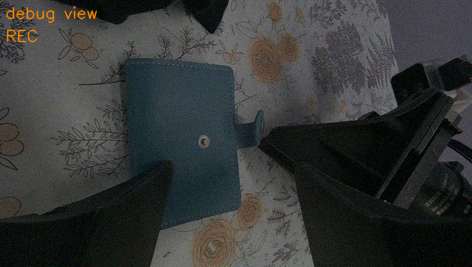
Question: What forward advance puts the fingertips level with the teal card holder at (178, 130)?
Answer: 1.7 cm

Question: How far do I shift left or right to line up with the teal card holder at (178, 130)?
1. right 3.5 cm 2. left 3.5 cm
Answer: 2. left 3.5 cm

